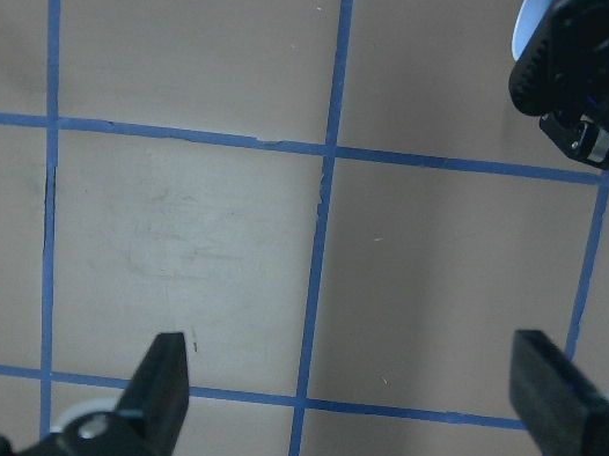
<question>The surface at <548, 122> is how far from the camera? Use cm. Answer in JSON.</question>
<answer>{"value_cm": 26.8}</answer>
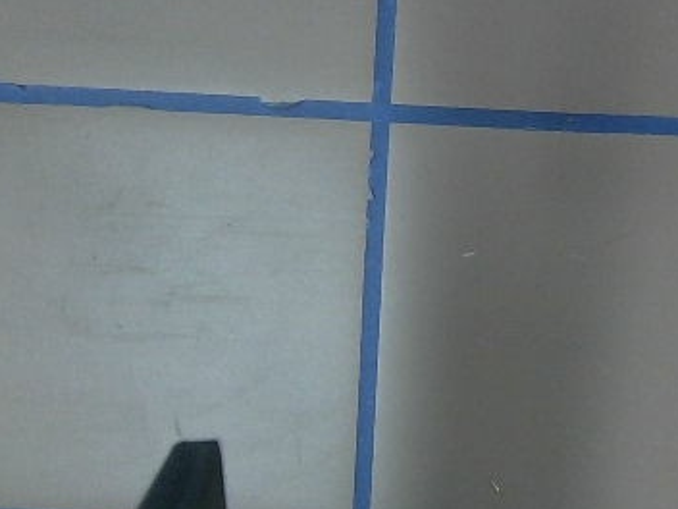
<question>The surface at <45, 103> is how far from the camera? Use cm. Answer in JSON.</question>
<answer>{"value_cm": 47.7}</answer>
